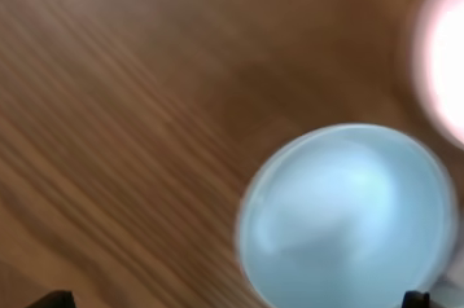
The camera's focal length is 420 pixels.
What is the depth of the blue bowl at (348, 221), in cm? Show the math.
True span: about 13.4 cm
Edge pixels: (261, 296), (431, 154)
Span in pixels = sqrt((431 - 261)^2 + (296 - 154)^2) = 222 px
Distance = focal length * true span / span in pixels = 420 * 13.4 / 222 = 25.4 cm
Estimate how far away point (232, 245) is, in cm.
27.4
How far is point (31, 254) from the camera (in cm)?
26.2
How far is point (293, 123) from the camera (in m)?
0.260
